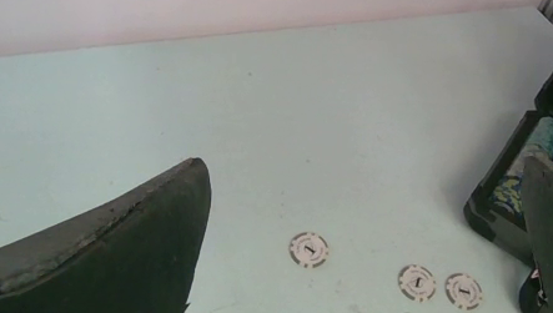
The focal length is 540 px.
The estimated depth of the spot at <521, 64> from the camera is 32.6 in.
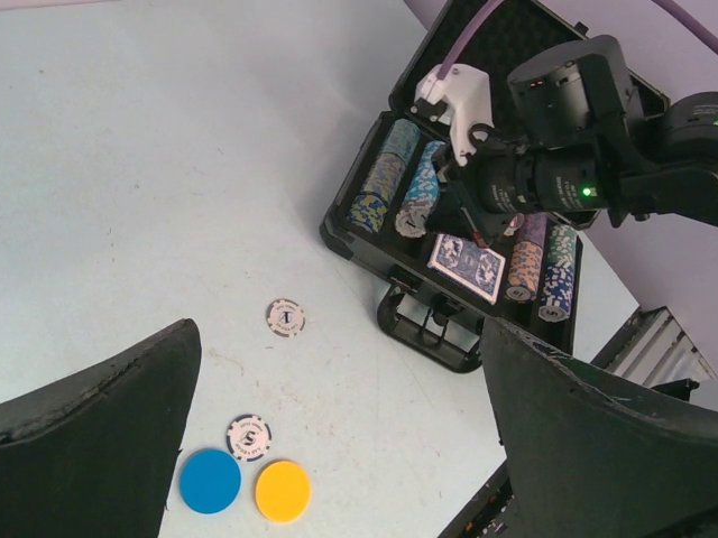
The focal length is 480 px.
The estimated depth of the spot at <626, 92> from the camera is 12.9 in.
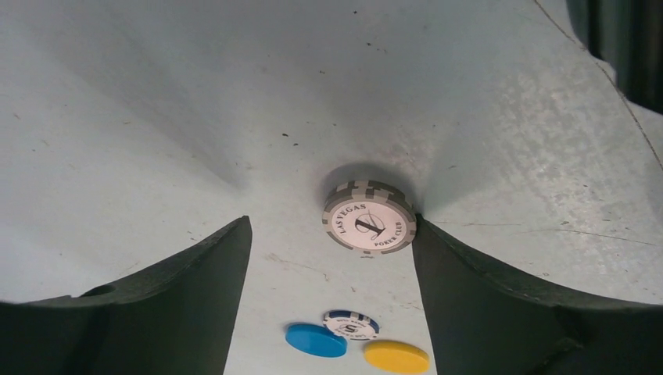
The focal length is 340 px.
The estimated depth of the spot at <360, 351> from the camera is 10.7 in.
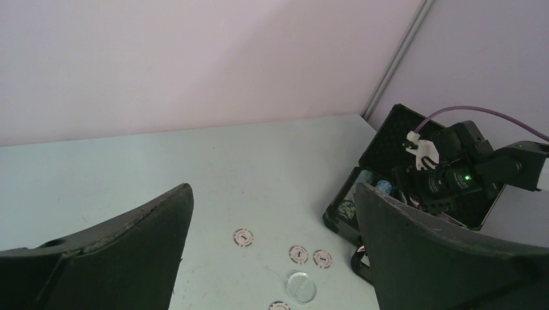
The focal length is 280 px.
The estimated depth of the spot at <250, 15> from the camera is 24.7 in.
